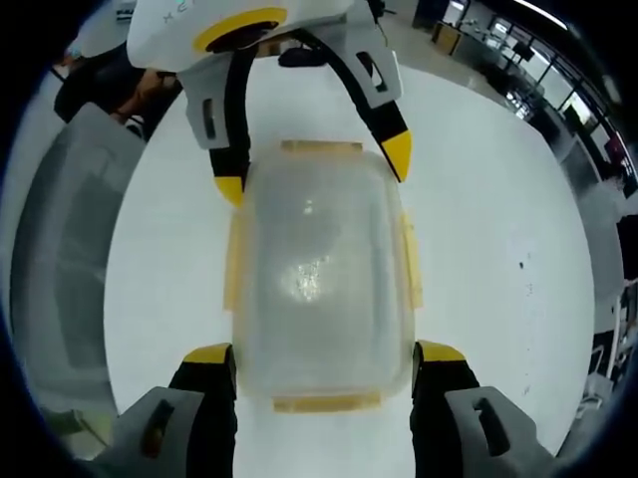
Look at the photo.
The range from the camera to the spot at pixel (413, 194) is 0.225 meters.
Relative to the camera, the spot at pixel (358, 222) sits at a depth of 0.148 meters.
The spot at pixel (308, 367) appears at a camera distance of 0.114 meters.
The spot at pixel (403, 149) and the spot at pixel (207, 91) sit about 0.125 meters from each other.
